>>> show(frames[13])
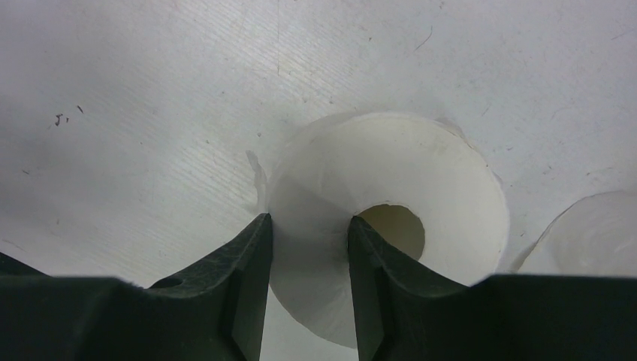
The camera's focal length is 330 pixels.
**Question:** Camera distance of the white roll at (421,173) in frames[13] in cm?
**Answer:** It's roughly 13.6 centimetres from the lens.

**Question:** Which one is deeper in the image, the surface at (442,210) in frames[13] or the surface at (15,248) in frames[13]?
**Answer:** The surface at (15,248) in frames[13].

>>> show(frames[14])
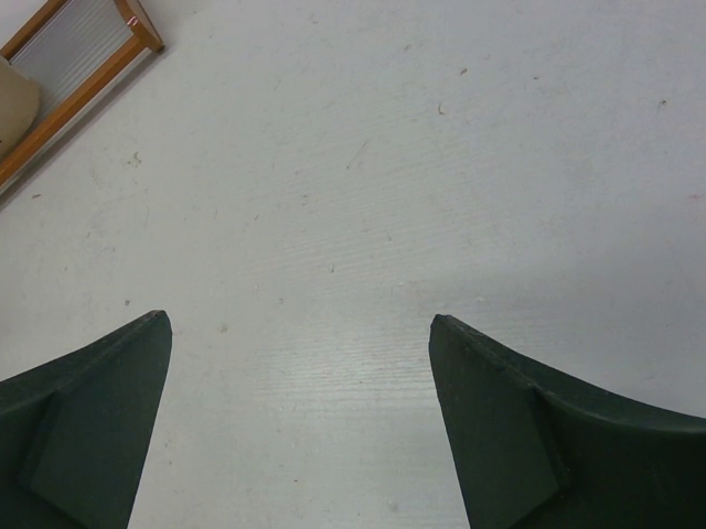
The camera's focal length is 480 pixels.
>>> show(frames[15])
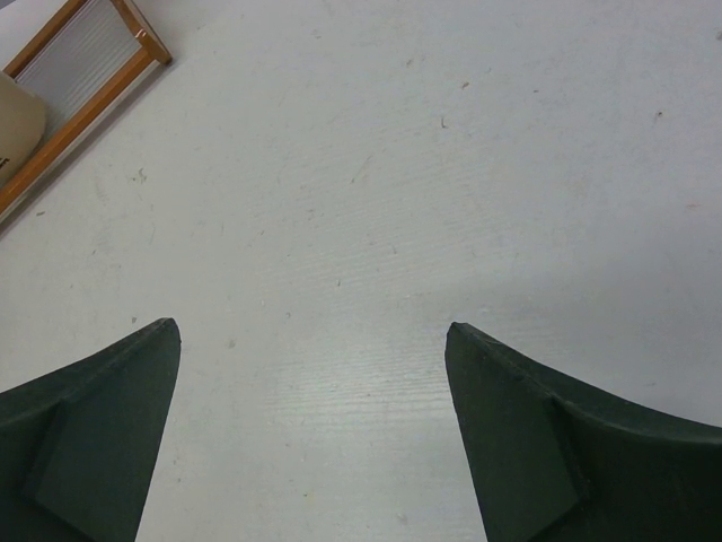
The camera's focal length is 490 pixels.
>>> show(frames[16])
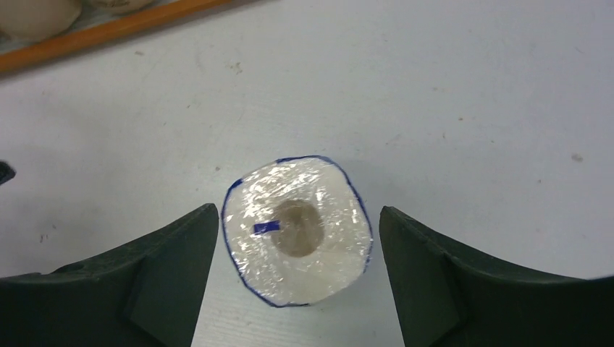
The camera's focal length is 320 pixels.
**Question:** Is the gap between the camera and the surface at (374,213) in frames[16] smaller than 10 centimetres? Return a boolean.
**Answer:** false

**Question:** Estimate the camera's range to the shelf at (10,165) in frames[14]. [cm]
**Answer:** Roughly 41.9 centimetres.

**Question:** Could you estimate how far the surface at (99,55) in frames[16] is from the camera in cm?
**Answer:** I'd estimate 38.9 centimetres.

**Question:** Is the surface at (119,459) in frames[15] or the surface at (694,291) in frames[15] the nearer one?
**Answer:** the surface at (119,459) in frames[15]

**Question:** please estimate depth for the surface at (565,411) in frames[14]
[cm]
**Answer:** Estimated at 7.7 centimetres.

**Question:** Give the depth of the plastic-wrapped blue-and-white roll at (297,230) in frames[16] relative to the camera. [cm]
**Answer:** Its depth is about 22.1 centimetres.

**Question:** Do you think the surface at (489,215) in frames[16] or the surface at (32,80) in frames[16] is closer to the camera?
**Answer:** The surface at (489,215) in frames[16], I think.

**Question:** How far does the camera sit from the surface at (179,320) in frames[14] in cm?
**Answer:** About 32.1 centimetres.

